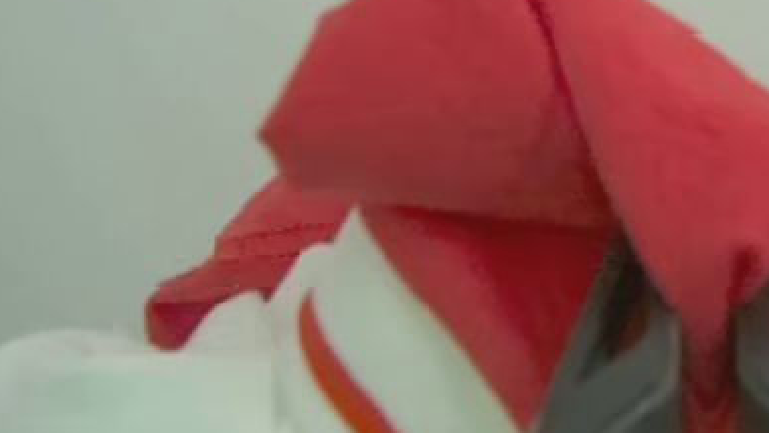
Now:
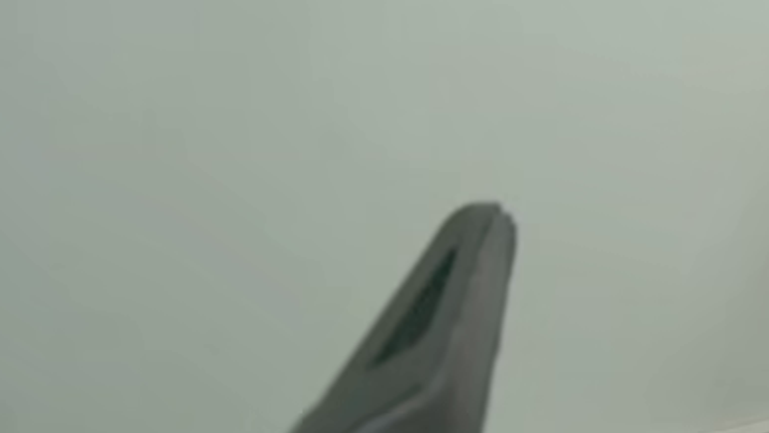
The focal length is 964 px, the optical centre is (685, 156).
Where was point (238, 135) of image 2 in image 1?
out of view
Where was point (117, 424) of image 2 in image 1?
out of view
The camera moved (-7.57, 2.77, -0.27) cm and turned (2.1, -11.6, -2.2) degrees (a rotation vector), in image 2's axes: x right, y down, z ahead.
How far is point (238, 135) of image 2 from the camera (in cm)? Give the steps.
Match in image 1: out of view, so can't triangulate
Estimated depth ≈ 55.7 cm
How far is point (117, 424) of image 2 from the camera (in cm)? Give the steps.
Match in image 1: out of view, so can't triangulate
Estimated depth ≈ 60.8 cm
